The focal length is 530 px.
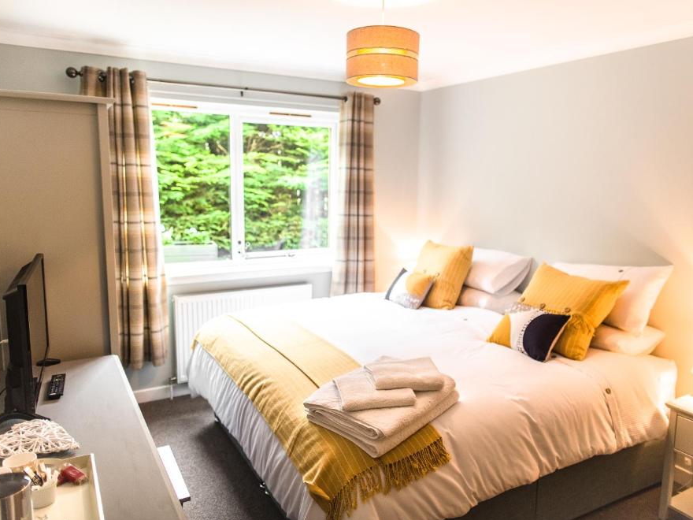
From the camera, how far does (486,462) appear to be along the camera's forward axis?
1.99m

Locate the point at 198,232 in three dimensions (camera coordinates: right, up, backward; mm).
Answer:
(-1116, 212, -4028)

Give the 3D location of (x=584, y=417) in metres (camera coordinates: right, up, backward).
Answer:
(1.04, -0.69, -2.27)

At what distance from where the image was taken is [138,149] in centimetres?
347

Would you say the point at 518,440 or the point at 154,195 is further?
the point at 154,195

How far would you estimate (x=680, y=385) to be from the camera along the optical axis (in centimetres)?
280

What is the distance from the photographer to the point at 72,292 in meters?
2.44

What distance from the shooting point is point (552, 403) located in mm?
2215

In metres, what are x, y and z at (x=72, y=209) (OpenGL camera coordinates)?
(-1.22, 0.22, -2.38)

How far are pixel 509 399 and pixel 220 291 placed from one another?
2.46 meters

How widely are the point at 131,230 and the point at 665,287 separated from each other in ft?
10.6

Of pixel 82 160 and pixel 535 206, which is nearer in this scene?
pixel 82 160

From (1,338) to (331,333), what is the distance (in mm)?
1541

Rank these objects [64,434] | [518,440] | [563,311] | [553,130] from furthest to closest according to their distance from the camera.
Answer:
[553,130], [563,311], [518,440], [64,434]

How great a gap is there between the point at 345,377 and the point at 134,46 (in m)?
2.64

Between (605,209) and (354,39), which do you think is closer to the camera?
(354,39)

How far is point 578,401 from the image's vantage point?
2282 mm

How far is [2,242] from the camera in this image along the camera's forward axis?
2.26m

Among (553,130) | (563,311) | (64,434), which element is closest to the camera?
(64,434)

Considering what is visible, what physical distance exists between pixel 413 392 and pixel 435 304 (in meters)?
1.62

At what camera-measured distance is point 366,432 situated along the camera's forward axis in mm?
1849

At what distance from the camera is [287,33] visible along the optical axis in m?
3.12

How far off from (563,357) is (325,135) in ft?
8.89
